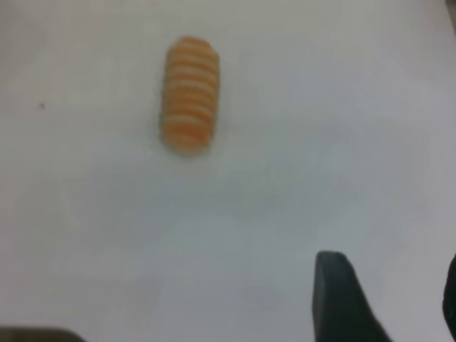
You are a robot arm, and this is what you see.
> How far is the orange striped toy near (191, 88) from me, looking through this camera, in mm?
475 millimetres
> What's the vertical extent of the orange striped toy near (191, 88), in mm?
44 millimetres
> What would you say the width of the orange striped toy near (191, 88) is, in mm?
61 millimetres
